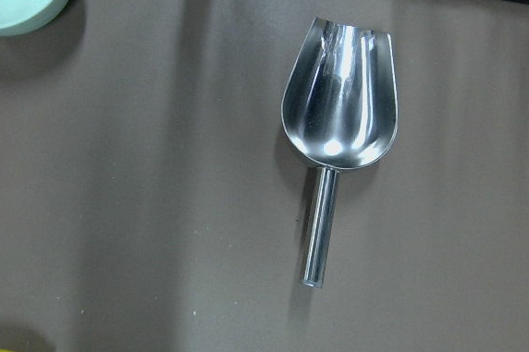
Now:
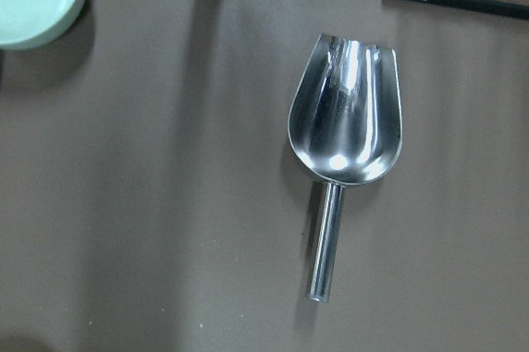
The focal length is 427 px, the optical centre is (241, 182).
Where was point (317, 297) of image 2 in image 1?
[311, 283]
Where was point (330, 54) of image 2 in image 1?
[324, 40]
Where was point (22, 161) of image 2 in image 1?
[13, 148]
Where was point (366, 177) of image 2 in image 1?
[361, 162]
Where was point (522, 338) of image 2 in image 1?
[518, 325]
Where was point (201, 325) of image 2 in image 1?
[194, 313]
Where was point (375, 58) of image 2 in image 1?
[370, 44]
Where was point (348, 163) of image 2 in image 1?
[342, 149]
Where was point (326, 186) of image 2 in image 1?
[321, 170]
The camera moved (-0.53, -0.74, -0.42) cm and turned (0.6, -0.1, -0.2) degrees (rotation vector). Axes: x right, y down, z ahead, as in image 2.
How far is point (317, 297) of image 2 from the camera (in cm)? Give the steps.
In image 1: (311, 283)
Lens distortion: small
Corrected for the turn = (311, 283) rotated by (-0.6, 0.1, 0.2) degrees = (312, 288)
Shift in y = 288 - 297 = -9 px, too small to triangulate
Depth ≈ 32.3 cm
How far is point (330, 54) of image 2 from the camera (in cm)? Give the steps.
In image 1: (324, 40)
Lens distortion: small
Corrected for the turn = (324, 40) rotated by (-0.6, 0.1, 0.2) degrees = (325, 45)
Shift in y = 45 - 54 = -9 px, too small to triangulate
Depth ≈ 37.7 cm
